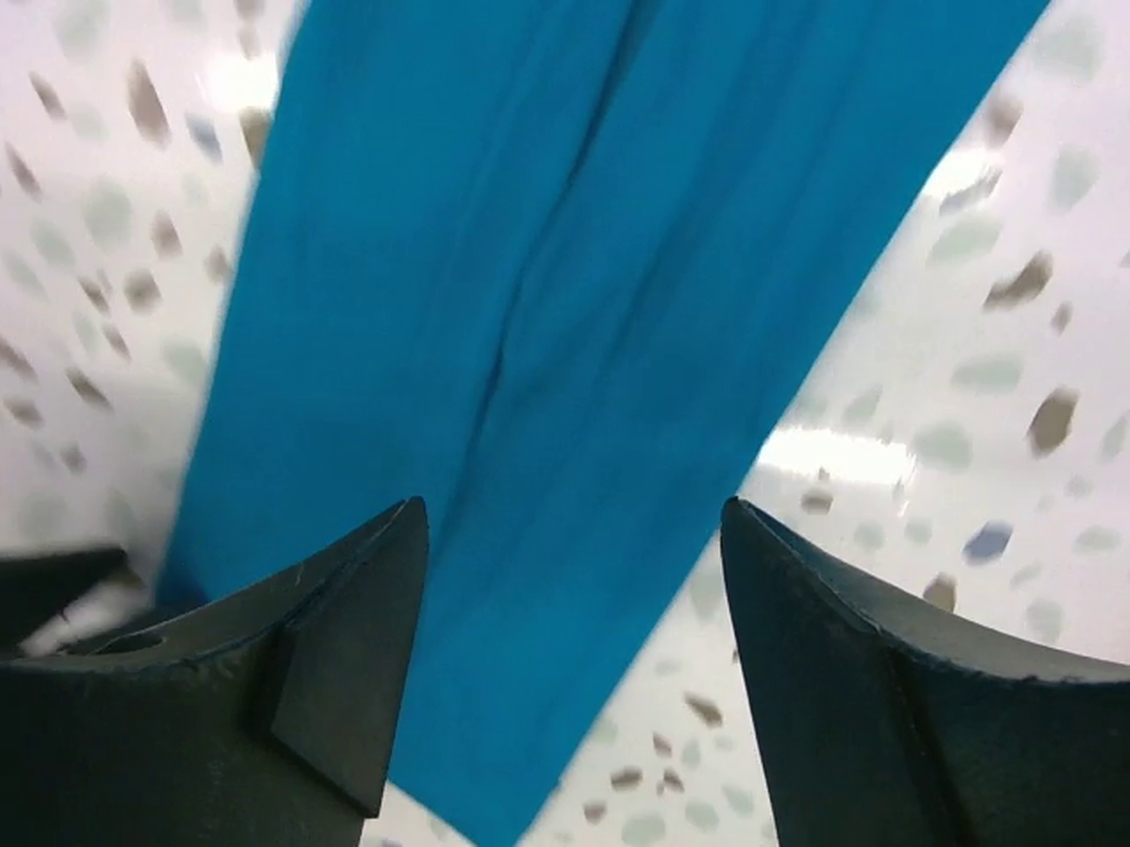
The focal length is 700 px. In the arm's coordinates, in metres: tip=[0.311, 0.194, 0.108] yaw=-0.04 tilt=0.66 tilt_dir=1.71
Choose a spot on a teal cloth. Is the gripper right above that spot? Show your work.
Teal cloth: at (562, 239)
Going straight down, the gripper lands at: (612, 425)
Offset right in the picture ≈ -0.016 m
Offset up in the picture ≈ 0.061 m
Picture right, in the arm's axes = (cos(yaw), sin(yaw)) = (cos(-0.04), sin(-0.04)) = (0.999, -0.040)
Picture up, in the arm's axes = (-sin(yaw), cos(yaw)) = (0.040, 0.999)
Move = offset right * picture right + offset up * picture up = -0.016 * (0.999, -0.040) + 0.061 * (0.040, 0.999) = (-0.014, 0.062) m
Goal = tip + move = (0.311, 0.194) + (-0.014, 0.062) = (0.297, 0.256) m
Length of the move = sqrt((-0.014)^2 + 0.062^2) = 0.064 m
Lined up (within 0.02 m)? 0.064 >= 0.02, so no
